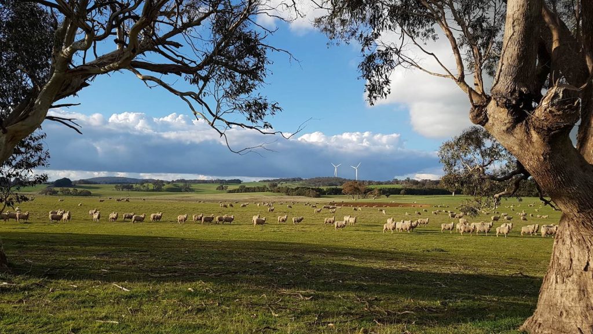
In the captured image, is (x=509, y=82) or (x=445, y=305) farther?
(x=445, y=305)

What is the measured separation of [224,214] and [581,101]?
162 ft

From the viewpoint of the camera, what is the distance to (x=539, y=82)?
298 inches

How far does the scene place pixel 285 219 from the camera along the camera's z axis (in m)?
42.9

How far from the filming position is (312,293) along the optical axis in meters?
9.05

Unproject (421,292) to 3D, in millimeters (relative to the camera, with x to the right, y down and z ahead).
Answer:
(3442, 3458, 10016)

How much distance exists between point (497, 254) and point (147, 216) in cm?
4163

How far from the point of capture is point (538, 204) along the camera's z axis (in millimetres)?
77688

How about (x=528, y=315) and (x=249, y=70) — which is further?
(x=249, y=70)

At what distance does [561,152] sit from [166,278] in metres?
9.75

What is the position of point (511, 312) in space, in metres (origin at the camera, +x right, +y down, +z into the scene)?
(4.88, 3.30, 8.27)

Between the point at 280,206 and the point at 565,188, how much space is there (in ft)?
225

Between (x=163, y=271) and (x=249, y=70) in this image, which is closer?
(x=163, y=271)

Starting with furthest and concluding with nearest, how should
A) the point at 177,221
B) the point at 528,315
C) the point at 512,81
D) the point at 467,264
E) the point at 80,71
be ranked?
the point at 177,221 → the point at 467,264 → the point at 80,71 → the point at 528,315 → the point at 512,81

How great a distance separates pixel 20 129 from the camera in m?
10.1

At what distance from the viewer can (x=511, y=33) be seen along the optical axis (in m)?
6.43

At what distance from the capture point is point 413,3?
11914 mm

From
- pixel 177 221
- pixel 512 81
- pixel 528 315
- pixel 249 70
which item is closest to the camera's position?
pixel 512 81

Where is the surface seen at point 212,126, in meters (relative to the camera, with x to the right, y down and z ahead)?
(-2.73, -1.32, 11.78)

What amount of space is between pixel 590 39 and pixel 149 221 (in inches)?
1685

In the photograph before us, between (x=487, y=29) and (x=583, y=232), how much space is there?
28.3ft

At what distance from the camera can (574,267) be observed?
6.73m

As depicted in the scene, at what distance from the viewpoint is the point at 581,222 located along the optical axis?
6434mm
